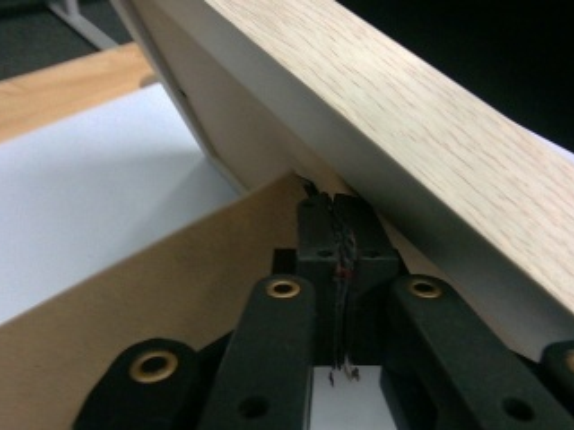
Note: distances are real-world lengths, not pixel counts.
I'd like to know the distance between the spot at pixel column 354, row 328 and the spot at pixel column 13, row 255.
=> ~230 mm
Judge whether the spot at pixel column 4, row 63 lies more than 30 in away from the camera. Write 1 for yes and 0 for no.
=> 1
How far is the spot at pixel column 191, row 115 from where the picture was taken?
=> ~246 mm
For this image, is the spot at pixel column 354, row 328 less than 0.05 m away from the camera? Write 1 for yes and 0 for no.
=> 0
